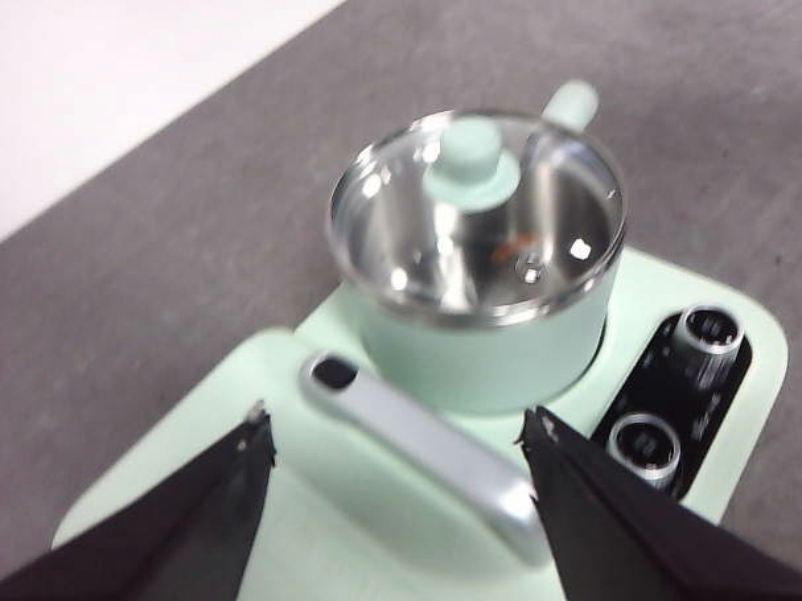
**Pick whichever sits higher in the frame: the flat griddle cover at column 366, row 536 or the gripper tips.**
the gripper tips

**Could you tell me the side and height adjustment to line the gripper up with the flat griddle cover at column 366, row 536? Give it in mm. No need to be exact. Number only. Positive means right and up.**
[-15, -130]

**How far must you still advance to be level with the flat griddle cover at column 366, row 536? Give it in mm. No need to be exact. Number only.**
100

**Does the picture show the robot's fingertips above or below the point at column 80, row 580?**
above

